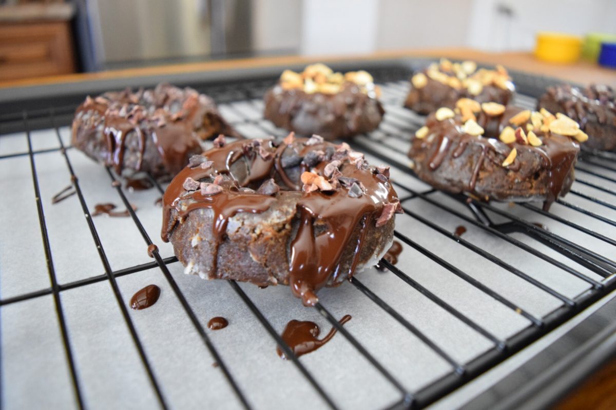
**wondering how long the glazed chocolate donut at (280,213) is**
7.8 cm

